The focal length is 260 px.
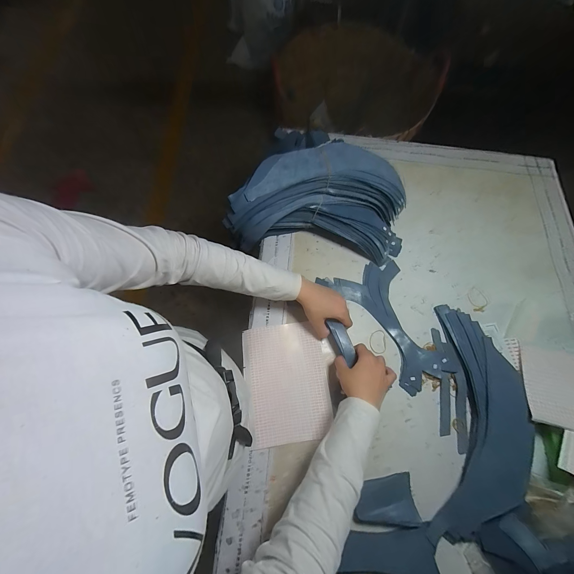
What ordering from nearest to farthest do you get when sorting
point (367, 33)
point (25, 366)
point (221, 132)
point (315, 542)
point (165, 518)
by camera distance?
point (25, 366)
point (165, 518)
point (315, 542)
point (367, 33)
point (221, 132)

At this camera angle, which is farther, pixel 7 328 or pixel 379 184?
pixel 379 184

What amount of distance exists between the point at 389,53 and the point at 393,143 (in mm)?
1068

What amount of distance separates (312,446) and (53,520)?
0.39 meters

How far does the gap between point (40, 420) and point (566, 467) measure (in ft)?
1.99

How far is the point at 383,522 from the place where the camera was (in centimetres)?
40.9

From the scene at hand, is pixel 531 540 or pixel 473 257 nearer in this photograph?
pixel 531 540

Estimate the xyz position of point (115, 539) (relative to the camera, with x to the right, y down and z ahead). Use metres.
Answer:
(-0.093, 0.138, 0.143)

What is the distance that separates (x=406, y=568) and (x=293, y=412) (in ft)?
0.86

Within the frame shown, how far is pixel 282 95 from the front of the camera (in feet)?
4.52

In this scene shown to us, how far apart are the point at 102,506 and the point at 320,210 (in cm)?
47.8

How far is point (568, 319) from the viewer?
53.4 cm

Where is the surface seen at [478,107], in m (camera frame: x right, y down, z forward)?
(1.076, -1.005, 1.472)

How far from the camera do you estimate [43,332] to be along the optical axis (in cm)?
15.8

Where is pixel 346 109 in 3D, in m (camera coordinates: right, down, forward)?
(0.342, -1.023, 1.509)

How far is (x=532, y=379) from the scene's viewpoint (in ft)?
1.50

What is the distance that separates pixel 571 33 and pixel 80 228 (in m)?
2.00

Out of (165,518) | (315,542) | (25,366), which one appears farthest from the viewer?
(315,542)

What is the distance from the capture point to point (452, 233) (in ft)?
1.97

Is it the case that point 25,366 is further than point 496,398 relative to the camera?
No

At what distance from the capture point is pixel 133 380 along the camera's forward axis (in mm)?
190

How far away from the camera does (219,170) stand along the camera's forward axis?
187.1 centimetres

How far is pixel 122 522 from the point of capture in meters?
0.15
